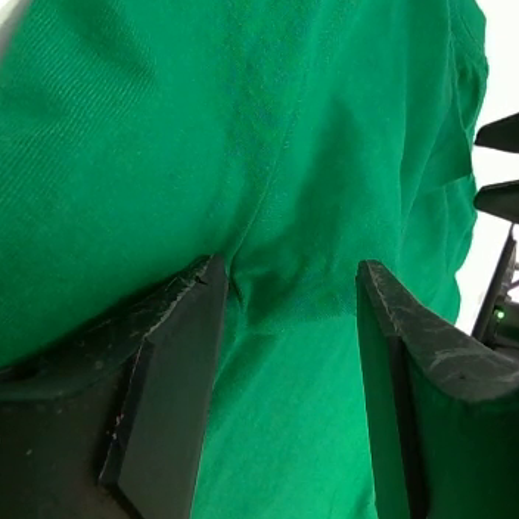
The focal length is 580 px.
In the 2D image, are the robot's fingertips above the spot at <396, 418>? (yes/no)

Yes.

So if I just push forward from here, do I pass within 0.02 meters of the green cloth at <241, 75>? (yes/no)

no

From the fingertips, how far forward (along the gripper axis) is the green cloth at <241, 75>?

It's 0.026 meters.

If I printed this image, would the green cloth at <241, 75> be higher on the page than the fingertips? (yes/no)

Yes.

